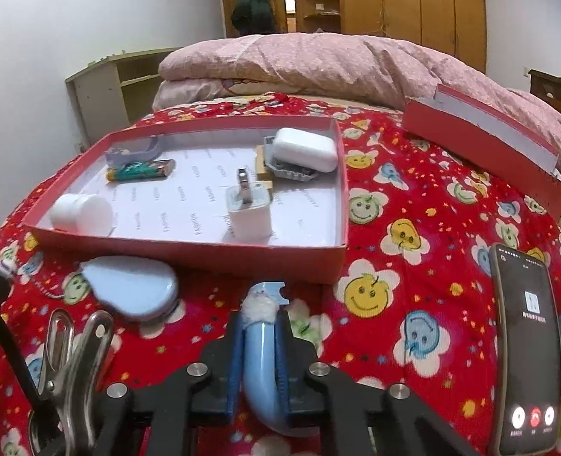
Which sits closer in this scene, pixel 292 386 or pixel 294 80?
pixel 292 386

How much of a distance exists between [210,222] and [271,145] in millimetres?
97

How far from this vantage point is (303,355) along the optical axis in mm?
86

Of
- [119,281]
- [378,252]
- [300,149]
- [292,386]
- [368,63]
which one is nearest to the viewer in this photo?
[292,386]

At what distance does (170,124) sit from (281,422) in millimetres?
297

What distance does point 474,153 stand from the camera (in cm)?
26.9

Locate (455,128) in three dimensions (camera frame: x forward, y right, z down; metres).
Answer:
(0.275, 0.234, -0.138)

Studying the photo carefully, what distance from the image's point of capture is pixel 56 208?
151 mm

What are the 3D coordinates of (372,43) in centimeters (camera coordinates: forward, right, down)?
(59.0, 27.3, -53.8)

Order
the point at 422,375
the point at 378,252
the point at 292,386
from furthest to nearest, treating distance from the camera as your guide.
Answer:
1. the point at 378,252
2. the point at 422,375
3. the point at 292,386

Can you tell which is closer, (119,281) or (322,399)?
(322,399)

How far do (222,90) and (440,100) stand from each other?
579 mm

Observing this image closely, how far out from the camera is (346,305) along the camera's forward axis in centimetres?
13.8

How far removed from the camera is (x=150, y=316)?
4.83 inches

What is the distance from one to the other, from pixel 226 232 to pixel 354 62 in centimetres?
65.4

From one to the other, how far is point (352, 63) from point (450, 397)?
73.1 centimetres

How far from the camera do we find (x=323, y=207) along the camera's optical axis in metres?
0.192

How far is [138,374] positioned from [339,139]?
0.226 metres

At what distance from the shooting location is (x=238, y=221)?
15.7 centimetres

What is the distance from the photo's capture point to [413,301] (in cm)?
13.4

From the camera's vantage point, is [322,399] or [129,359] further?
[129,359]

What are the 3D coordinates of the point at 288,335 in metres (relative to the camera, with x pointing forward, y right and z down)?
(0.097, 0.004, 0.042)

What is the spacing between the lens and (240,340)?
0.314 feet
